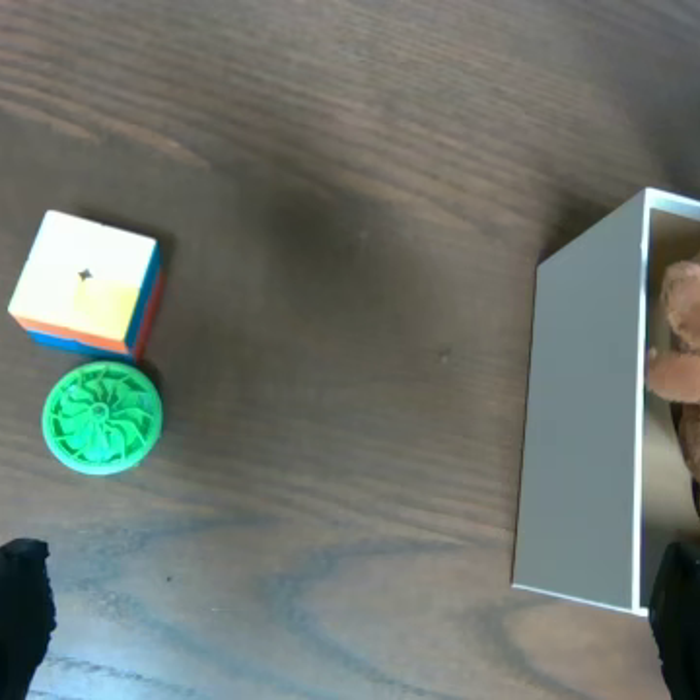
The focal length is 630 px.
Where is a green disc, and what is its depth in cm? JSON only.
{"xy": [102, 405], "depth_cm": 28.5}
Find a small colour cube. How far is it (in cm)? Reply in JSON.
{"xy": [86, 298], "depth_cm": 27.1}
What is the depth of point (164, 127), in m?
0.35
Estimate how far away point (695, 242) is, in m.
0.30
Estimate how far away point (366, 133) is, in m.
0.38
